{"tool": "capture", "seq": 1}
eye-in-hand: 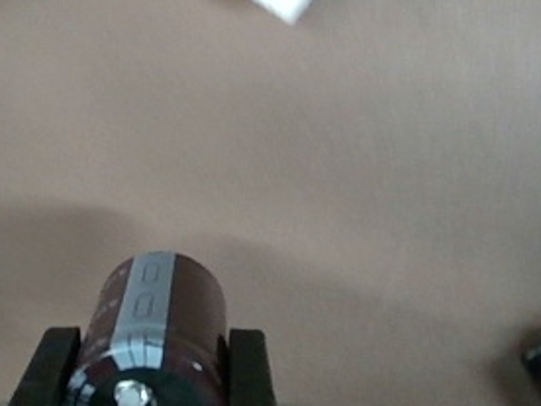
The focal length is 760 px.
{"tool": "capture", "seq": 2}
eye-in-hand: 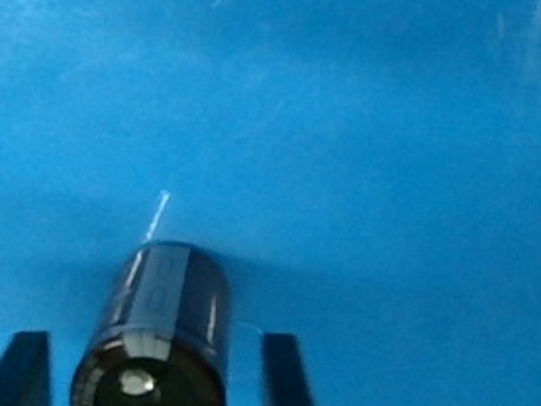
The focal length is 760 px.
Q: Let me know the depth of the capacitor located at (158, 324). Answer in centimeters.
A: approximately 14.6 centimetres
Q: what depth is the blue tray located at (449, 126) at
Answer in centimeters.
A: approximately 17.8 centimetres
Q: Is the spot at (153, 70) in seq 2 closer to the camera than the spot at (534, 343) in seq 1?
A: yes
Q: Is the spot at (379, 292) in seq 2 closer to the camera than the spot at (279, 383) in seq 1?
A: yes
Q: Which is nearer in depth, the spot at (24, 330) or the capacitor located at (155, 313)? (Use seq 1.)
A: the capacitor located at (155, 313)
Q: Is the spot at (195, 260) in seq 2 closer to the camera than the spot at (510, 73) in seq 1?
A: yes
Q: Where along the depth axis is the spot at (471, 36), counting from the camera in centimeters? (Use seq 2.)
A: approximately 17.1 centimetres
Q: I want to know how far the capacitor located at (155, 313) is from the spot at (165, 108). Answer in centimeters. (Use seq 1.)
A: approximately 7.2 centimetres
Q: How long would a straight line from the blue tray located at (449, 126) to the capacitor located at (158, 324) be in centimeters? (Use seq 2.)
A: approximately 8.1 centimetres
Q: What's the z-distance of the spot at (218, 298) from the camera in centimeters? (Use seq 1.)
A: approximately 16.4 centimetres
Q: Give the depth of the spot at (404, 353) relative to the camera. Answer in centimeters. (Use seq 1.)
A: approximately 22.4 centimetres
